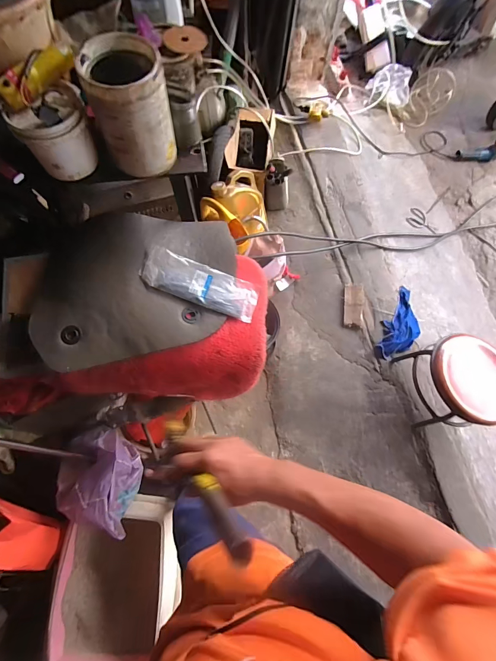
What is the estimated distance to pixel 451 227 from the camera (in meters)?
1.583

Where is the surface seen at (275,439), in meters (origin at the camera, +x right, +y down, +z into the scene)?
(0.101, 0.402, 1.221)

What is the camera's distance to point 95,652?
3.211 ft

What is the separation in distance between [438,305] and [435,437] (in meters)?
0.552

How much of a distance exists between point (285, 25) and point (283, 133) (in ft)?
1.387

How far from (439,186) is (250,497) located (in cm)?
190.8

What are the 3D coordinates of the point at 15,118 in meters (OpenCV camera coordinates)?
(-0.395, -0.360, 0.566)

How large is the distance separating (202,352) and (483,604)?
584 millimetres

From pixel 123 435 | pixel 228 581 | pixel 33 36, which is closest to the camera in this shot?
pixel 228 581

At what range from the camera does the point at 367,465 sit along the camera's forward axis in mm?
1166

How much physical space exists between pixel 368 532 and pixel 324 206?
1377 millimetres

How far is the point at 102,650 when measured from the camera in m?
0.982

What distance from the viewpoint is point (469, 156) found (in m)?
1.760

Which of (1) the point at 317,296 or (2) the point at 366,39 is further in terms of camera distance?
(2) the point at 366,39

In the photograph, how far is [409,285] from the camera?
4.496 feet

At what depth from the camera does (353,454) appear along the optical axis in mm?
1177

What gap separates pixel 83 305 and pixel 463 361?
105.6 centimetres

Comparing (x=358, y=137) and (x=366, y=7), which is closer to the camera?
(x=358, y=137)

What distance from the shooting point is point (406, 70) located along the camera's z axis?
1.744 m

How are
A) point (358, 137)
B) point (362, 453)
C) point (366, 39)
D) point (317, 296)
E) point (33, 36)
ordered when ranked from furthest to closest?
point (366, 39) → point (358, 137) → point (317, 296) → point (362, 453) → point (33, 36)

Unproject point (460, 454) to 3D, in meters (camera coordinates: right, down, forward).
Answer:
(0.728, 0.424, 1.139)

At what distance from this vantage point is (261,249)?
134.0 cm

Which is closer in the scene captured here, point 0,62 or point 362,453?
point 0,62
